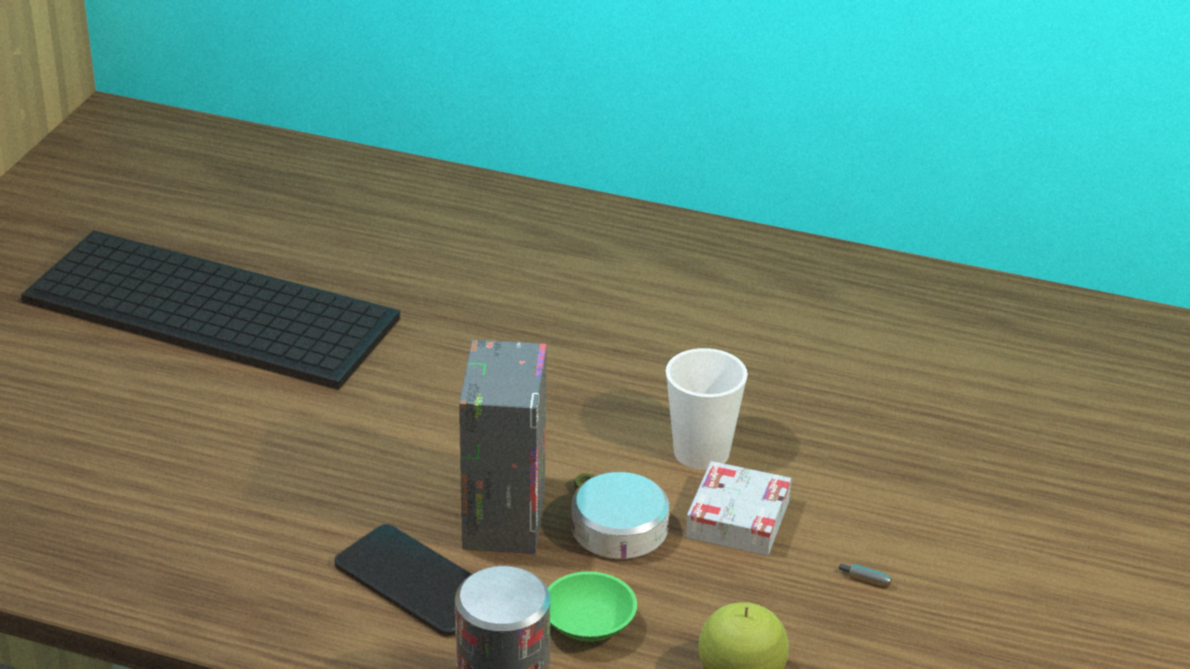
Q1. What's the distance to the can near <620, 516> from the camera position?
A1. 190 cm

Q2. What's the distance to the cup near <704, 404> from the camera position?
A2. 195 cm

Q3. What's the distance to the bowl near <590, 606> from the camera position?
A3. 185 cm

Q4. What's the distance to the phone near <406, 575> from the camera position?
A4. 187 cm

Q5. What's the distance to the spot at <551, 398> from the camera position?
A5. 209 cm

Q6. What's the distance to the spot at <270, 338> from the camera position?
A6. 213 cm

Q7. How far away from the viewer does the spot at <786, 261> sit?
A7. 229 cm

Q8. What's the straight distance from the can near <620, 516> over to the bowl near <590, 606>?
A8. 9 cm

